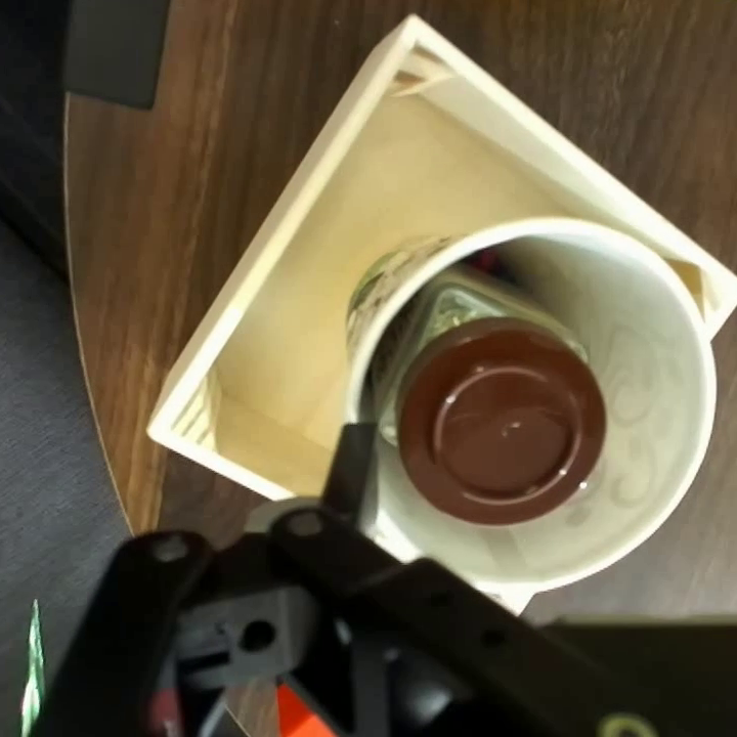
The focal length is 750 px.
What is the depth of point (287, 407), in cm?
27.4
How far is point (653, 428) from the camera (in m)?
0.193
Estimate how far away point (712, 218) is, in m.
0.297
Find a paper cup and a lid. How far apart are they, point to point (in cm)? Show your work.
Paper cup: pixel (592, 274), depth: about 20.1 cm
Lid: pixel (501, 407), depth: about 15.5 cm
Difference in the image plane: about 4.4 cm
Depth difference = 20.1 - 15.5 = 4.6 cm
Distance = sqrt(difference in the image plane^2 + depth difference^2) = sqrt(4.4^2 + 4.6^2) = 6.4 cm
